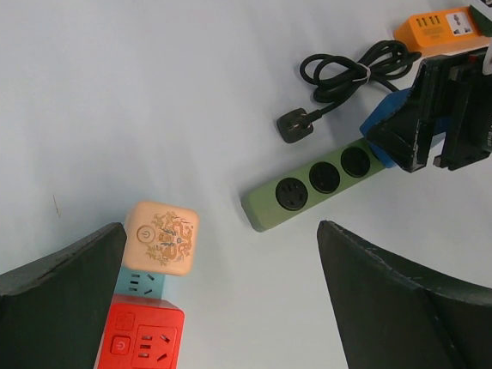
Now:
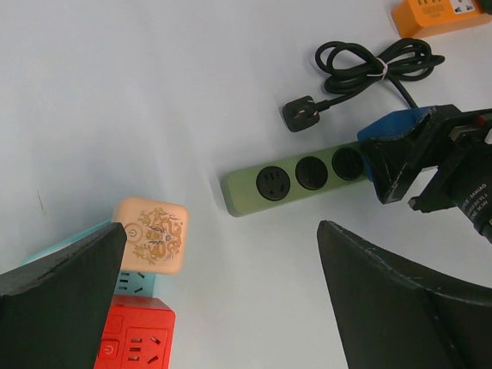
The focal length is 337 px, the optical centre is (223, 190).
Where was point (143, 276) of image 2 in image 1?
[153, 278]
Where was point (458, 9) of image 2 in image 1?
[456, 31]
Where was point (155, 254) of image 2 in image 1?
[167, 255]
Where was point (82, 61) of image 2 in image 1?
[99, 73]
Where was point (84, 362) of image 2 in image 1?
on the gripper
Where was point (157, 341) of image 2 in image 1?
[166, 340]
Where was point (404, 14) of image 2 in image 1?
[405, 35]
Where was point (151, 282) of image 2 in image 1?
[160, 284]
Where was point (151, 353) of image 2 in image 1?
[160, 350]
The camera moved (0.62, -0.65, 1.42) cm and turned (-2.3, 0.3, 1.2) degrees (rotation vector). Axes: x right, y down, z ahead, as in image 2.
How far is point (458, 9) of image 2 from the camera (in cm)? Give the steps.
Same point in image 1: (456, 31)
Lens distortion: small
Corrected for the turn = (456, 31) rotated by (2.3, -0.3, -1.2) degrees = (455, 10)
Disparity in x = 455 - 458 = -3 px, too small to triangulate
Estimated depth ~ 43.6 cm
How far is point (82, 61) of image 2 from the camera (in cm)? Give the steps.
Same point in image 1: (99, 73)
Lens distortion: small
Corrected for the turn = (99, 73) rotated by (2.3, -0.3, -1.2) degrees = (93, 60)
Disparity in x = 93 - 82 = 11 px
Pixels from centre = 93 - 223 = -130 px
Depth = (focal length * move right - pixels from centre * move ahead) / disparity = (337 * 0.62 - (-130) * 1.42) / 11 = (208.94 - (-184.6)) / 11 = 393.54 / 11 = 35.8 cm
